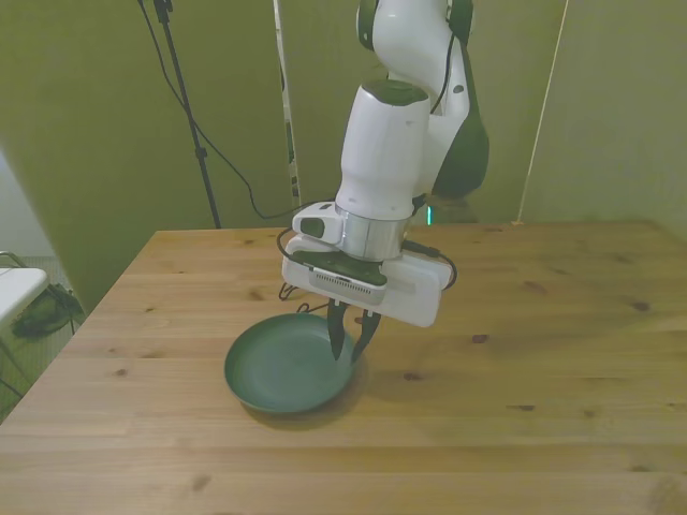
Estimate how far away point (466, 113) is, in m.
0.514
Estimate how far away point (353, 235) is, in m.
0.444
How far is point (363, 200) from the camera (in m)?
0.429
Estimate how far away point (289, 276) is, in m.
0.526
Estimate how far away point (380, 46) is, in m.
0.613
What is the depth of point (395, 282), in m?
0.477
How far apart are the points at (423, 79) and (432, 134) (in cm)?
18.0
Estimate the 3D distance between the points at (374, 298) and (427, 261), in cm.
7.8
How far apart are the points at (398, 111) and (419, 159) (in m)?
0.054
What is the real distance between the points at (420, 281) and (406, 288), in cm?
2.0
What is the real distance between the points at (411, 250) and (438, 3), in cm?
39.2
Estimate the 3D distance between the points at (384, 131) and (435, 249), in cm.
14.2
